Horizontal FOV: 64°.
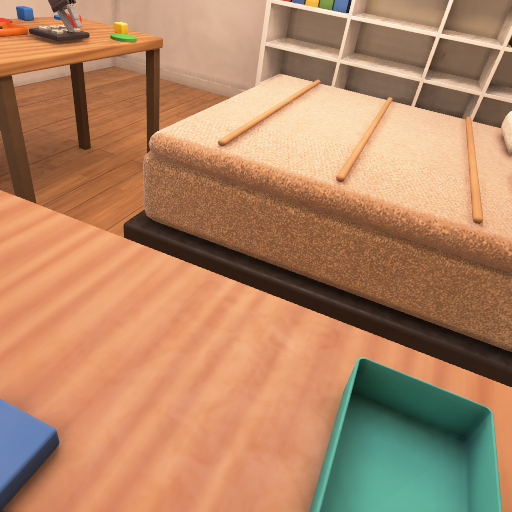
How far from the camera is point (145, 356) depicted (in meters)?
0.476

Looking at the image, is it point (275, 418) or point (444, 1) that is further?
point (444, 1)

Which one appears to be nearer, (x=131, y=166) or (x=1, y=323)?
(x=1, y=323)

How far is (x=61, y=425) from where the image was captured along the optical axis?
39.6 cm

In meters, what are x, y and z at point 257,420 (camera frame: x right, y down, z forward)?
(0.002, 0.173, 0.430)

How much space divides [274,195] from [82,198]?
1.223 metres

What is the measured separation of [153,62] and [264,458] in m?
2.199

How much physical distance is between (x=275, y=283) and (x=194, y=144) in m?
0.597

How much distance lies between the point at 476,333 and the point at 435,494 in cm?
116.2

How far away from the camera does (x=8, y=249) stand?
0.592 metres

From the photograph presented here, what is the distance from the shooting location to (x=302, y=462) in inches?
15.78

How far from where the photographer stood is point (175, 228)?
67.65 inches

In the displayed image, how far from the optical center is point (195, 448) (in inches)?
15.62

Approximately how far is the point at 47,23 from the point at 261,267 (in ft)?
5.305

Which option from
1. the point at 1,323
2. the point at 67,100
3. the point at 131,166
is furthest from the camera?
the point at 67,100

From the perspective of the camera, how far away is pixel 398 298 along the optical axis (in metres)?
1.443

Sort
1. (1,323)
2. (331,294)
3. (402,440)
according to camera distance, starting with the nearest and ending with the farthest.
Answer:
(402,440)
(1,323)
(331,294)

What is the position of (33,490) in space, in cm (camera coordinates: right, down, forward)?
(-18.9, 19.9, 34.7)

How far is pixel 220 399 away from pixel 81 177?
7.271 ft

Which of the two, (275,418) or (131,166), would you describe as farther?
(131,166)

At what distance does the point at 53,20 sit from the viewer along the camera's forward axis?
2075 millimetres

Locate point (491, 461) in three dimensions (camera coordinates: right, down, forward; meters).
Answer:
(0.214, 0.187, 0.371)

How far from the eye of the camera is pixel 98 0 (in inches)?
154.43
